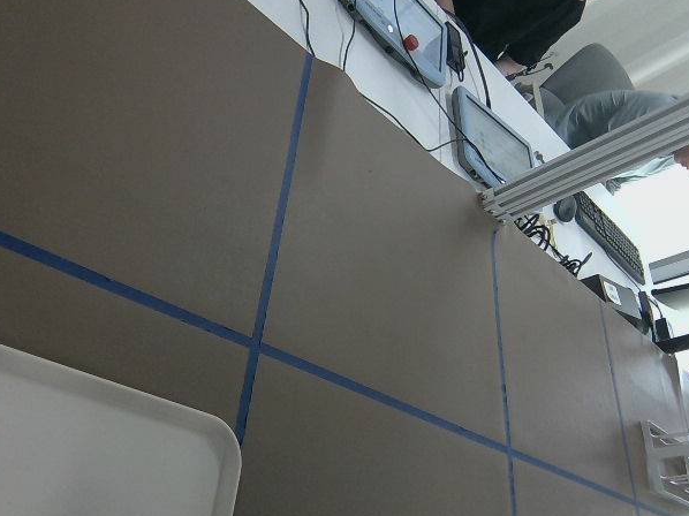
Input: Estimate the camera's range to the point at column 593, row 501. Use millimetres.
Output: It's 797mm away.
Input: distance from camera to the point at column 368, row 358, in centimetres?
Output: I'd say 55.6cm.
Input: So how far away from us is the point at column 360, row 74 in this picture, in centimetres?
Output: Around 95.6cm.
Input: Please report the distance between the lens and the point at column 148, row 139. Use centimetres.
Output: Around 45.8cm.
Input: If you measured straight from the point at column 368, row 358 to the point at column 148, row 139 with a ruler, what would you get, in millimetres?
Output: roughly 299mm
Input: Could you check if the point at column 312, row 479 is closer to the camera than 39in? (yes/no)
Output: yes
